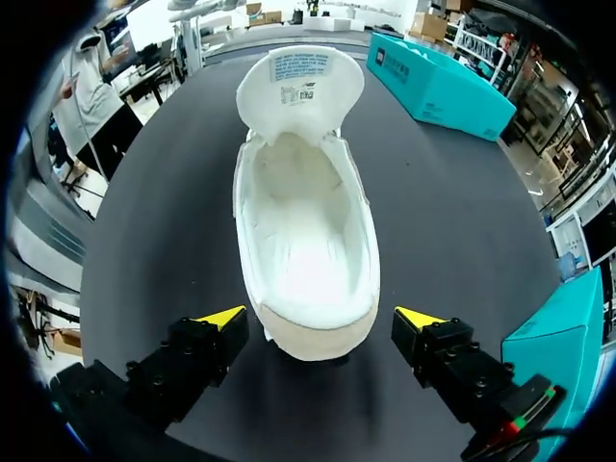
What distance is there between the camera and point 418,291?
7.56 inches

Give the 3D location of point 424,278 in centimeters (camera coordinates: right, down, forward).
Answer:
(11.3, 4.6, 19.8)

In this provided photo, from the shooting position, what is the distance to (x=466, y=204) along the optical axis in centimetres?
24.9

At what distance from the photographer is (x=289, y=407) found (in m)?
0.138

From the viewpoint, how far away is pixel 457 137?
1.090 ft

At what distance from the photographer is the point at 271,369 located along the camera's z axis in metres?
0.154

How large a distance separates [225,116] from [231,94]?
0.115 m

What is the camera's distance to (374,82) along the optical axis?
0.414 meters

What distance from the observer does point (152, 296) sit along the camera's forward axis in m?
0.167

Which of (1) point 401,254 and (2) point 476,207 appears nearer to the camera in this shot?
(1) point 401,254

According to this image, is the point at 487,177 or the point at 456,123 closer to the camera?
the point at 487,177

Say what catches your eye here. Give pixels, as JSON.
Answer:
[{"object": "shoe", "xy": [303, 221]}]

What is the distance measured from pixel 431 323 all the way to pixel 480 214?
0.890ft

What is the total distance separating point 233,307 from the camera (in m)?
0.175

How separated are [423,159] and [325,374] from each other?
32.4 cm

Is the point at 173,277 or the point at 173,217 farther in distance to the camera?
the point at 173,217

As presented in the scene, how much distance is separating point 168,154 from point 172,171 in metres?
0.060

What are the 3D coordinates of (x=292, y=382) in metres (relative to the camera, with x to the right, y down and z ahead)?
(-0.027, 0.134, 0.150)
